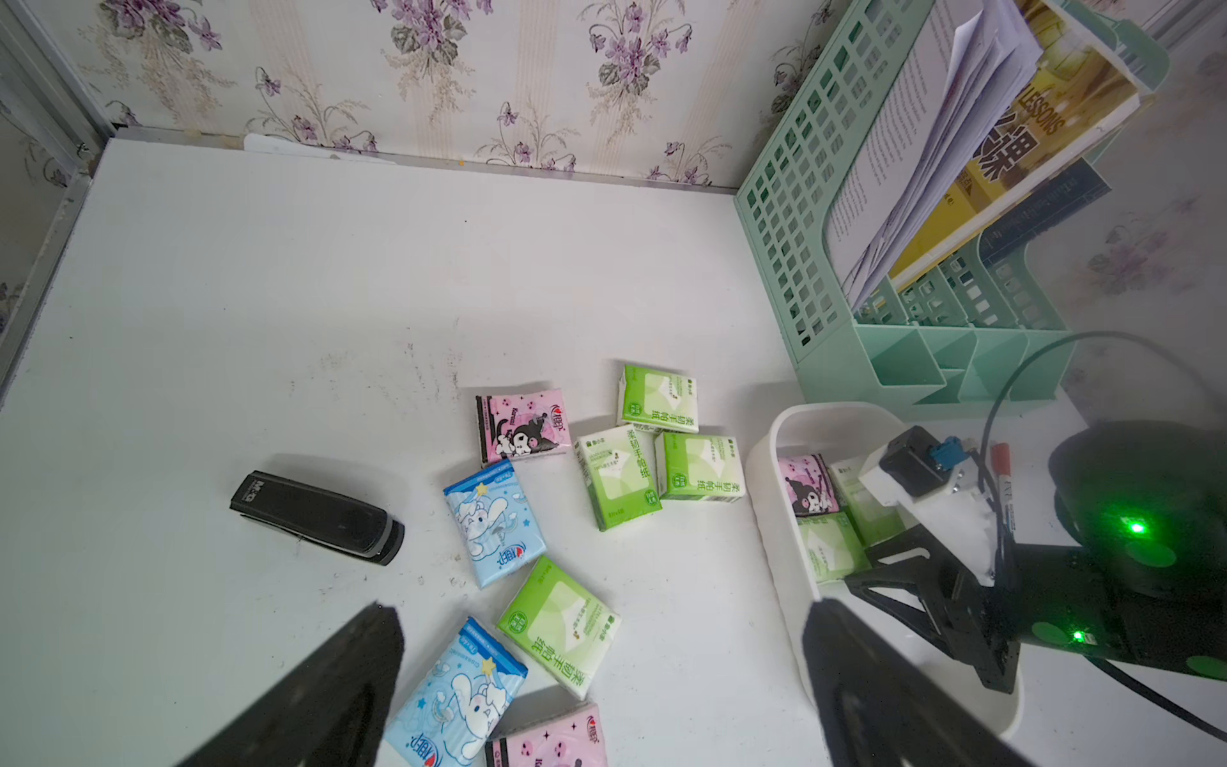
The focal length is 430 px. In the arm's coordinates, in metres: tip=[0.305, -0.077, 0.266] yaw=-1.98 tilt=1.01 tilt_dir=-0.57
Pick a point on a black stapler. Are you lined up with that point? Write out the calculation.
Black stapler: at (319, 518)
Where the gripper would land if it went straight down: (517, 634)
Error right in the image ≈ -0.135 m
Error up in the image ≈ 0.062 m
Image right, in the arm's axes = (cos(yaw), sin(yaw)) = (cos(-1.98), sin(-1.98)) = (-0.398, -0.917)
Image up, in the arm's axes = (-sin(yaw), cos(yaw)) = (0.917, -0.398)
Move = error right * image right + error up * image up = -0.135 * (-0.398, -0.917) + 0.062 * (0.917, -0.398) = (0.111, 0.099) m
Target = tip + move = (0.305, -0.077) + (0.111, 0.099) = (0.416, 0.022) m
Distance to move = sqrt(0.111^2 + 0.099^2) = 0.149 m
Lined up (within 0.02 m)? 0.149 >= 0.02, so no
